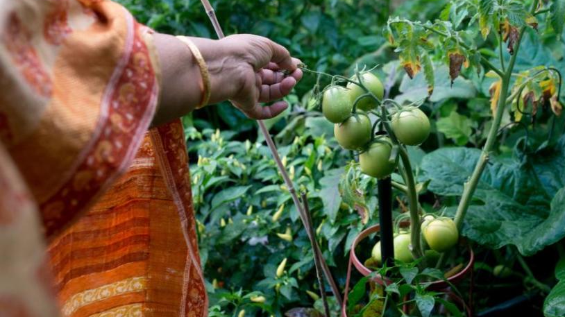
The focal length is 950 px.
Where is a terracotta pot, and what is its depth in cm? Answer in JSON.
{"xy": [386, 281], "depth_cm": 124.5}
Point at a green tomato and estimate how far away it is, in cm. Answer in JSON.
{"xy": [377, 159], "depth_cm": 116.7}
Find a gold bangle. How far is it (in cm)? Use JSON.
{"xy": [201, 70], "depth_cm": 107.2}
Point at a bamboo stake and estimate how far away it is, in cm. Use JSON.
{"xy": [268, 142], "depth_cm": 122.7}
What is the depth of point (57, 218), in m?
0.926
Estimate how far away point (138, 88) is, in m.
0.980
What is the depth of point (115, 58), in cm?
97.2
